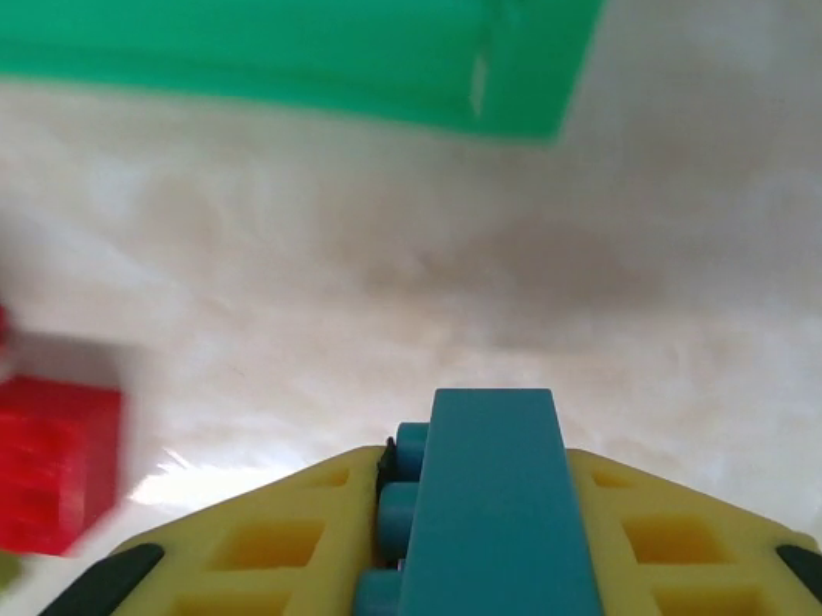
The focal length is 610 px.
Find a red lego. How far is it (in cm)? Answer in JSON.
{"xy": [34, 462], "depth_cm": 12.9}
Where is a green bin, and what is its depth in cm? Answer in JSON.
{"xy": [282, 20], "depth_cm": 9.1}
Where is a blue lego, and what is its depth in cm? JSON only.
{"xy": [483, 523], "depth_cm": 6.6}
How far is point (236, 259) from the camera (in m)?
0.142
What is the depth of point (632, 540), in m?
0.070
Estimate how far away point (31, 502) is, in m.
0.130
